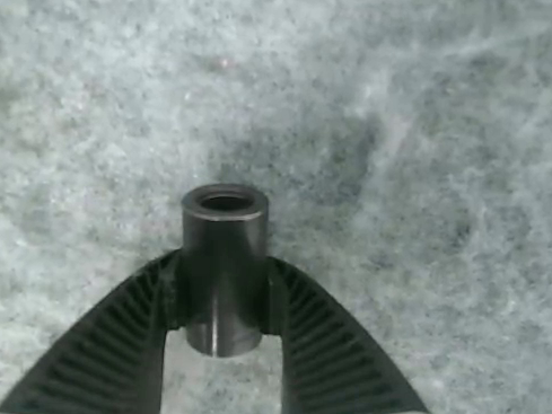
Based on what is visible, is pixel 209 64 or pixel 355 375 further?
pixel 209 64

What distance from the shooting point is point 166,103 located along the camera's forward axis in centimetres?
12.4

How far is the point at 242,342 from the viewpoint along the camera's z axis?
0.118m

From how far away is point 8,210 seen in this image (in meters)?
0.128

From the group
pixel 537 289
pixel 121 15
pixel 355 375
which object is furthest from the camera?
pixel 537 289

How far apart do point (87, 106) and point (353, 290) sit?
0.083 meters

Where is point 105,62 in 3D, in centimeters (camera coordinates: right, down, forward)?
(-4.1, -3.5, 12.1)

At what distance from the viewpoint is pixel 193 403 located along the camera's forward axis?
5.62 inches

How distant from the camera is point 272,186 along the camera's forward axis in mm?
131

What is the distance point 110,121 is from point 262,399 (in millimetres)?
86

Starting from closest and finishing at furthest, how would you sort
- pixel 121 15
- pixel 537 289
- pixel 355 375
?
pixel 355 375
pixel 121 15
pixel 537 289

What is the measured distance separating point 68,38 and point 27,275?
0.061 m

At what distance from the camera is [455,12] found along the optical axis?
124 mm

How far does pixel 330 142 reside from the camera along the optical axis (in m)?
0.129

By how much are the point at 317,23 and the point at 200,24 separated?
28 mm

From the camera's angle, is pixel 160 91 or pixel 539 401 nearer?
pixel 160 91

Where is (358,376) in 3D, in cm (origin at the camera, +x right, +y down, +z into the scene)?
(1.4, 2.9, 8.9)

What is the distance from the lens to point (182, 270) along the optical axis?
0.117 meters

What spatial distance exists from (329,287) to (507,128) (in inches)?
2.40

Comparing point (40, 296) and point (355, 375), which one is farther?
point (40, 296)

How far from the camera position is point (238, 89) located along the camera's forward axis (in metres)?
0.125

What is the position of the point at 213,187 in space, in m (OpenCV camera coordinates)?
(-0.015, -0.005, 0.124)

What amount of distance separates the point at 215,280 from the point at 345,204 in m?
0.042
